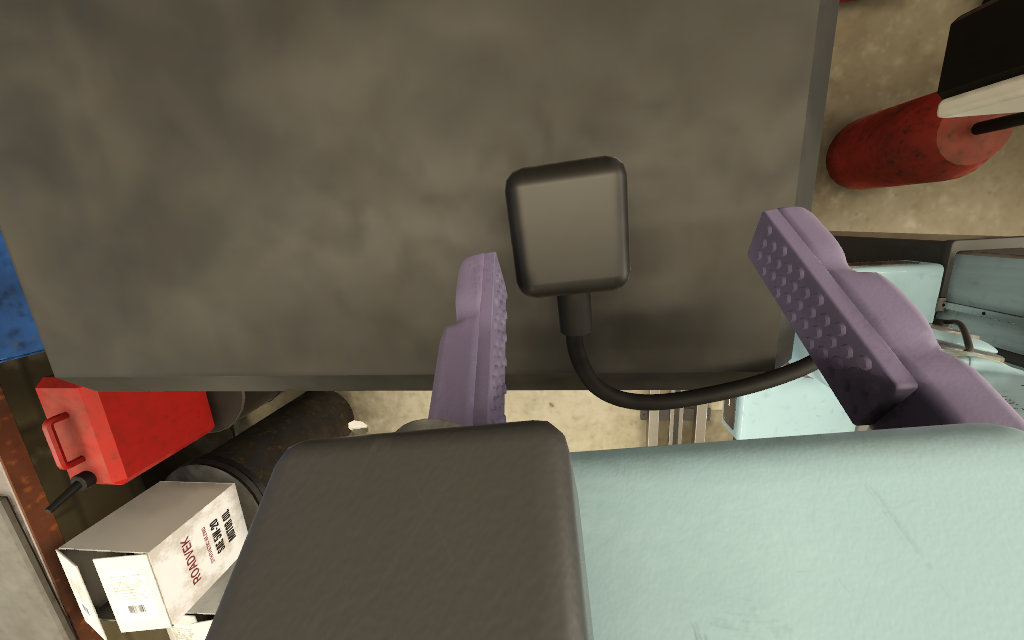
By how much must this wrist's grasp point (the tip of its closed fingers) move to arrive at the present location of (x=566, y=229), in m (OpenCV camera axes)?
(0.019, -0.011, -0.007)

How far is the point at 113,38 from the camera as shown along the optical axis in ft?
0.501

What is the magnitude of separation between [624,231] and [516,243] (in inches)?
1.26

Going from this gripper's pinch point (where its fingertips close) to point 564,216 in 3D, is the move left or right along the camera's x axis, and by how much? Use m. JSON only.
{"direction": "right", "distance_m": 0.018}

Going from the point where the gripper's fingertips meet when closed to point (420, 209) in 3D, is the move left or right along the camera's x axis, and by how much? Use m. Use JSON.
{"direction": "left", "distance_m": 0.035}

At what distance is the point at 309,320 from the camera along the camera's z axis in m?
0.174

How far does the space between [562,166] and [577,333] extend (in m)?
0.052

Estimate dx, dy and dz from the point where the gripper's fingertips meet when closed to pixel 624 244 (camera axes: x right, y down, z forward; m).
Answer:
(0.036, -0.007, -0.006)

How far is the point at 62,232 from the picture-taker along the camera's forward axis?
177mm

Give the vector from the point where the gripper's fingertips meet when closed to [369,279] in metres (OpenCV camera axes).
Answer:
(-0.060, -0.002, 0.048)

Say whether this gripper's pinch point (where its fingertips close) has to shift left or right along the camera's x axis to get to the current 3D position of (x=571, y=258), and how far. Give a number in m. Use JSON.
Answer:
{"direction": "right", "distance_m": 0.020}

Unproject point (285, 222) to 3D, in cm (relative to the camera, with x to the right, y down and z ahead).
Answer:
(-9.8, -4.2, 16.4)

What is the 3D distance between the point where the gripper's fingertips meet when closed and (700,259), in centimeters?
8.3

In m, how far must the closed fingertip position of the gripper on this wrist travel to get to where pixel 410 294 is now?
0.064

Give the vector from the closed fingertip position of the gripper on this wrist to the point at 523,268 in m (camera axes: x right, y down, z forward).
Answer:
(0.006, 0.000, -0.002)

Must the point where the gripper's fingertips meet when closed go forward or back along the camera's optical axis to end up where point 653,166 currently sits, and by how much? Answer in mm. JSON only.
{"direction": "forward", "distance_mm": 25}

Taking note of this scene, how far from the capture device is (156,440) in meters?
1.048

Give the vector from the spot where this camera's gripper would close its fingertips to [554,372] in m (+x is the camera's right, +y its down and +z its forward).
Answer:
(0.021, 0.039, 0.050)

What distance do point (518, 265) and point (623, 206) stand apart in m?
0.035

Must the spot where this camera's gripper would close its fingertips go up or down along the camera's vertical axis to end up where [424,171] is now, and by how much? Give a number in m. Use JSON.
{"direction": "up", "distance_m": 0.044}
